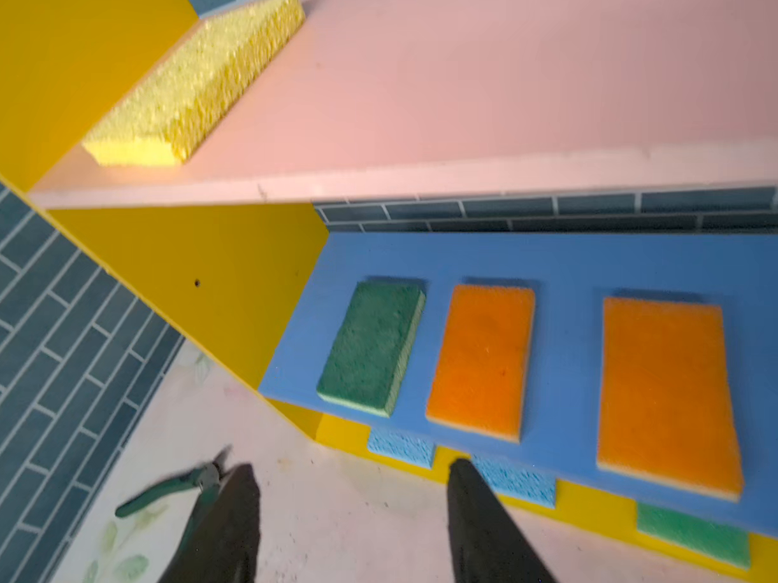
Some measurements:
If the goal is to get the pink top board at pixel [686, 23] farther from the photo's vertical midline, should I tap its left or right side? Left.
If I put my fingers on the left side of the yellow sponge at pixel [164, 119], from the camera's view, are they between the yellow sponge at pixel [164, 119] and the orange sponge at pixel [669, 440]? No.
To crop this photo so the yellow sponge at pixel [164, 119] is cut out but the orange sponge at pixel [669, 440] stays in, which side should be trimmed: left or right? Left.
